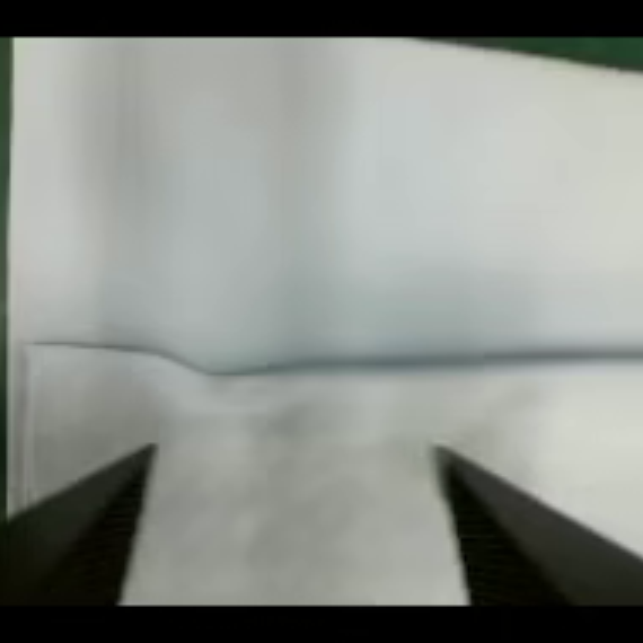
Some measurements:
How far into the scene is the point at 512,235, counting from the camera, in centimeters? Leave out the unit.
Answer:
21.1
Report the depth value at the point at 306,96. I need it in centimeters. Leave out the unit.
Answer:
18.9
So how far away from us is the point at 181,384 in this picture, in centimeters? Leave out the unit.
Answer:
18.7
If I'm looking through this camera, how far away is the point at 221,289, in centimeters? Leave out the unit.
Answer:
18.9
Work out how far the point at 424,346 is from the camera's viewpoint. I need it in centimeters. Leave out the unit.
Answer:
20.8
